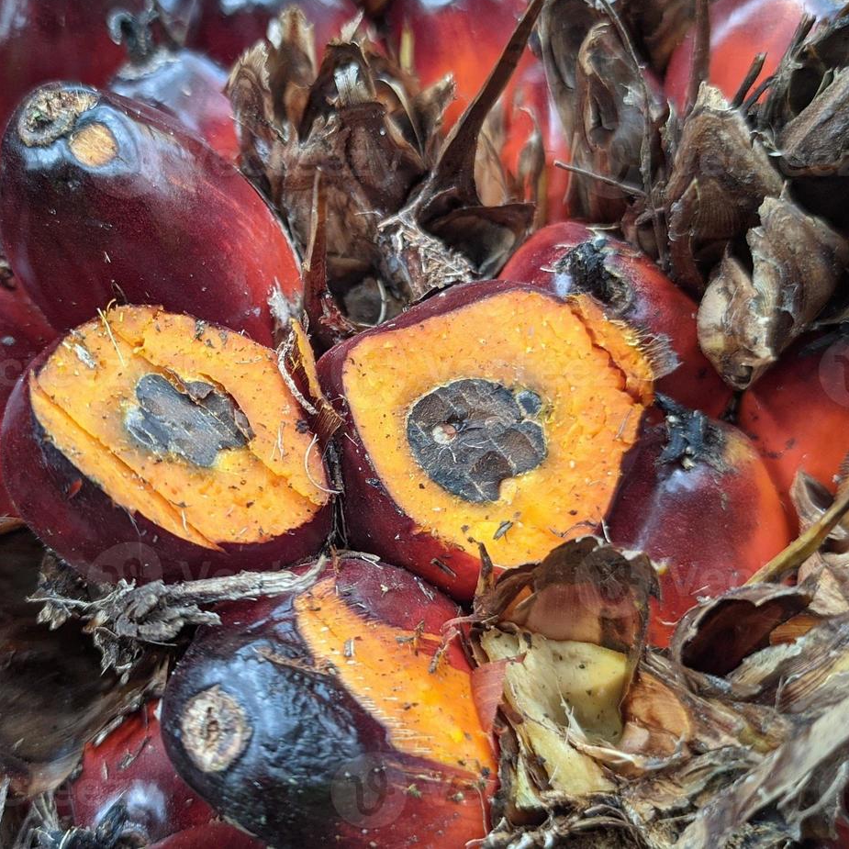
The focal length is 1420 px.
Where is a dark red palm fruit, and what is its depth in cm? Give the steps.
Location: (482, 429)
Opposite edges: (345, 511), (632, 336)
Size in pixels = sqrt((632 - 345)^2 + (511 - 336)^2) = 336 px
True size: about 3.1 cm
Depth = focal length * true size / size in pixels = 1420 * 3.1 / 336 = 13.1 cm
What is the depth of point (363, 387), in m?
0.131
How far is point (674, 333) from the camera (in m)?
0.137
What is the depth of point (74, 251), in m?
0.131
